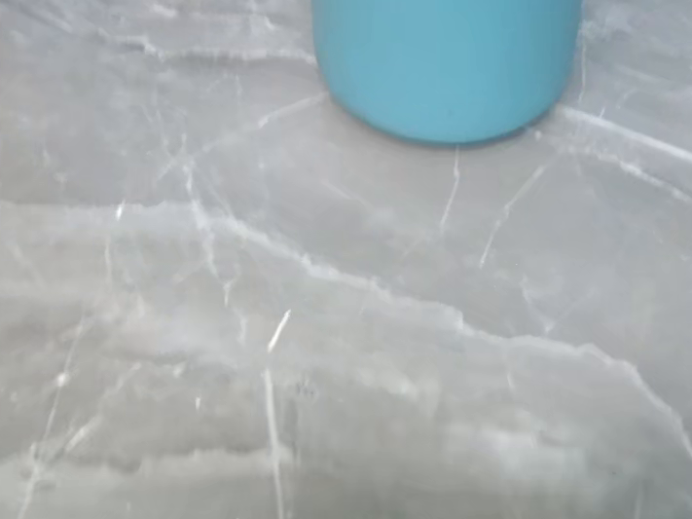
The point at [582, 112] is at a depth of 238 mm.
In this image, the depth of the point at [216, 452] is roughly 176 mm.
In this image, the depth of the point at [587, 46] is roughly 261 mm.
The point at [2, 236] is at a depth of 223 mm.
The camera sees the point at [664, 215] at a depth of 206 mm.
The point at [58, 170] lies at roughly 238 mm from the camera.
